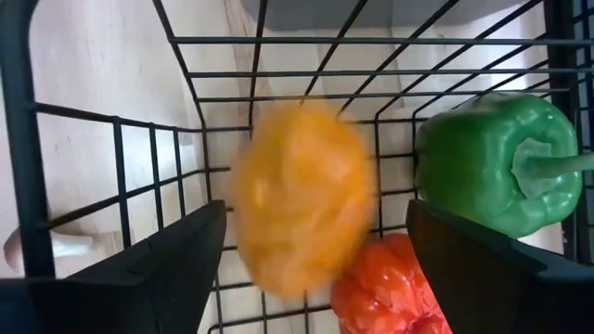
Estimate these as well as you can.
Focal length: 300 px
<question>After turning the picture upside down, would the green pepper at (502, 163) end up nearer the bottom edge than the orange pepper at (384, 302)?</question>
<answer>yes</answer>
<question>To bring the orange pepper at (384, 302) horizontally closer to the green pepper at (502, 163), is moving it rightward in the image the wrong way?</question>
<answer>no</answer>
